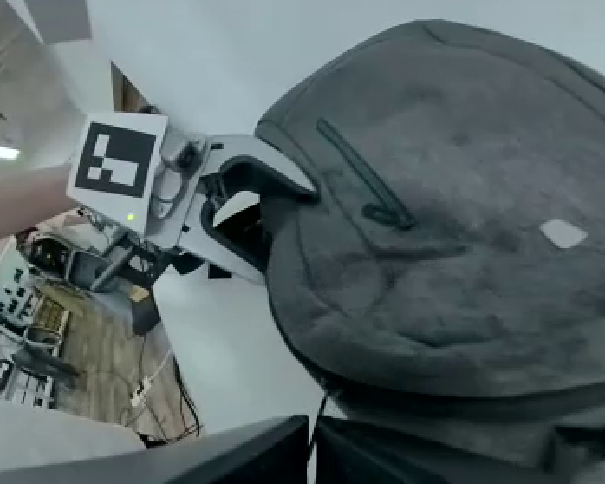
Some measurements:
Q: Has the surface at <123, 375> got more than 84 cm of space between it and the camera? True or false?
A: True
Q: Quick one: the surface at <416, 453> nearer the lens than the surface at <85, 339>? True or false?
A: True
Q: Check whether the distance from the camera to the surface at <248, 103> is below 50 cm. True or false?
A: False
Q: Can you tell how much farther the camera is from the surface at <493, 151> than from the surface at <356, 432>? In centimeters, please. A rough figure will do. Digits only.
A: 8
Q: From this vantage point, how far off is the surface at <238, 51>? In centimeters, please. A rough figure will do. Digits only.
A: 72
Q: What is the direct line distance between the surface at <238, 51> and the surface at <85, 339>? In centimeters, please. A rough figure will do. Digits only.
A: 403
